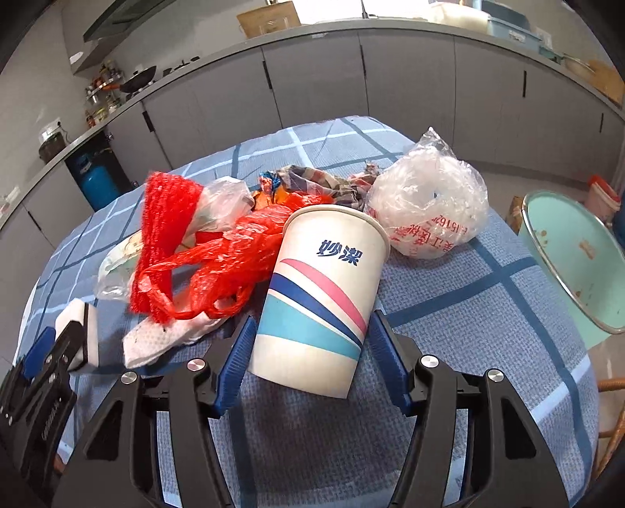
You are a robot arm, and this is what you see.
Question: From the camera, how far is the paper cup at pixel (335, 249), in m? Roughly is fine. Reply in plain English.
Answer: The paper cup at pixel (335, 249) is at a depth of 0.11m.

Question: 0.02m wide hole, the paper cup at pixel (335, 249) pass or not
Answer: Nope

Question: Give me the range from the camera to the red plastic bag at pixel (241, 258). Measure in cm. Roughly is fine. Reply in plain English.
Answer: The range from the camera to the red plastic bag at pixel (241, 258) is 14cm.

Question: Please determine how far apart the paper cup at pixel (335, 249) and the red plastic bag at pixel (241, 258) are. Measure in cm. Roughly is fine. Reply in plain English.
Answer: Taking depth into account, the paper cup at pixel (335, 249) and the red plastic bag at pixel (241, 258) are 6cm apart.

